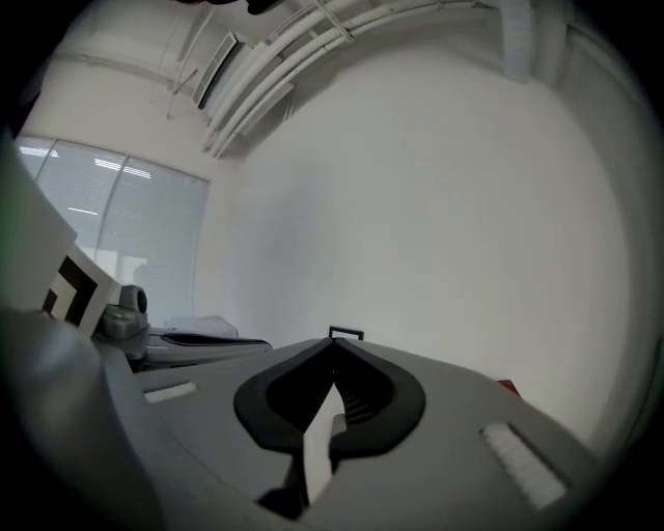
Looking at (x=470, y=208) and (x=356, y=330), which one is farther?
(x=356, y=330)

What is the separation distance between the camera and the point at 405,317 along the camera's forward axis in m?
0.498

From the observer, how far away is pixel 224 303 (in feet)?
4.543

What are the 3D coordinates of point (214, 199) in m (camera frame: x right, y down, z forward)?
(-1.471, -0.751, 1.564)

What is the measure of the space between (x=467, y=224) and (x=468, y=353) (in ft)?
1.355

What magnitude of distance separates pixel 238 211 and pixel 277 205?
75.5 cm

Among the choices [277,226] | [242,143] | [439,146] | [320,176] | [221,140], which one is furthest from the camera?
[242,143]

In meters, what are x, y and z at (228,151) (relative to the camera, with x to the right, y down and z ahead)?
(-1.470, -1.517, 1.665)

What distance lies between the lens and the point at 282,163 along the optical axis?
1.048 meters

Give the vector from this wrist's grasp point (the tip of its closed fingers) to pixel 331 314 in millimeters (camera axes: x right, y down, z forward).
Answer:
(-7, 185, 562)

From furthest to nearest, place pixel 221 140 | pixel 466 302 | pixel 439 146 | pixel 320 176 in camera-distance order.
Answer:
pixel 221 140 > pixel 320 176 > pixel 439 146 > pixel 466 302

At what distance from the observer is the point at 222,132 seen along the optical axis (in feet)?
4.042

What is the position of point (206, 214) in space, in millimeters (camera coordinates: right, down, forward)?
(-1503, -552, 1503)

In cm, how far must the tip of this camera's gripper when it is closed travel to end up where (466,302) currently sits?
51.1

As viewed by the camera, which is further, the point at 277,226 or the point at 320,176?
the point at 277,226

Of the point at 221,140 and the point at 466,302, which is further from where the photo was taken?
the point at 221,140

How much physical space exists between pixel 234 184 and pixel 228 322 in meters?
1.620

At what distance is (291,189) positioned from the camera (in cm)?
93.6

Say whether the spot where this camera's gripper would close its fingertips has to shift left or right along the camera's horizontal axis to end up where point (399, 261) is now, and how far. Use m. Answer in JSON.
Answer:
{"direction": "right", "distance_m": 0.239}

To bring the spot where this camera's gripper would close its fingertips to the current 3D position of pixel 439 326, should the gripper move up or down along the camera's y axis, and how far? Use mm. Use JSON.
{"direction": "down", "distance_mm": 158}

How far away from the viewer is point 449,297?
1.398ft

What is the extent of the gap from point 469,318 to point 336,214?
25.91 inches

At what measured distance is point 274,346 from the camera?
87.3 centimetres

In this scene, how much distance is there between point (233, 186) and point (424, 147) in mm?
2079

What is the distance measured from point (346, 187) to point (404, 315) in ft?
1.972

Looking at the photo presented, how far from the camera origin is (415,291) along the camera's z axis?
0.490 meters

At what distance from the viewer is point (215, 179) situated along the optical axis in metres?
1.564
